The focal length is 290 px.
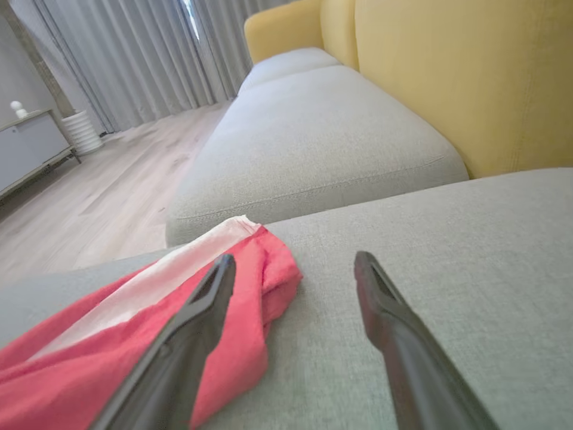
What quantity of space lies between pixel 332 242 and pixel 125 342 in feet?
0.64

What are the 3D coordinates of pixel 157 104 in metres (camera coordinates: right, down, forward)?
(-1.446, -1.240, 3.424)

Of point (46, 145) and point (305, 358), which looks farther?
point (46, 145)

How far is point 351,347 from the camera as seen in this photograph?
18.6cm

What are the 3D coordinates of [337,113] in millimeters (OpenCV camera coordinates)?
(116, -229, 687)

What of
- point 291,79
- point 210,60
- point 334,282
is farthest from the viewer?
point 210,60

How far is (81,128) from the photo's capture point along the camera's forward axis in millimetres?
2789

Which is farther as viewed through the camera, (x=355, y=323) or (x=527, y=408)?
(x=355, y=323)

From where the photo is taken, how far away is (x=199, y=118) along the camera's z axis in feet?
9.50

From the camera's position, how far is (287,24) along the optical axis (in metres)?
2.32

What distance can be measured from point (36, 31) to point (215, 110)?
1.85 m

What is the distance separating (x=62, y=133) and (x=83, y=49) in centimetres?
120.3

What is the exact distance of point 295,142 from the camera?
1.951 ft

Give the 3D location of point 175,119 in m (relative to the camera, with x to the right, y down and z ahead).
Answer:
(-1.169, -1.007, 3.210)

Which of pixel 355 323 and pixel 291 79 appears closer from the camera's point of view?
pixel 355 323

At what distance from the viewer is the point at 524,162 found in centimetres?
43.1

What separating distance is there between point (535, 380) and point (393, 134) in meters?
0.46

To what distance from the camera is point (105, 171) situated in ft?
7.35

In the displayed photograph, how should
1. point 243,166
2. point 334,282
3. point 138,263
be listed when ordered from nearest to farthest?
point 334,282 → point 138,263 → point 243,166

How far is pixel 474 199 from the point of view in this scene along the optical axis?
306 millimetres

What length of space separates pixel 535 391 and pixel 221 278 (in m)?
0.18

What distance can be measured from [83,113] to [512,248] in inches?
135.66

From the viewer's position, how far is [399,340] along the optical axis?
2.77 inches
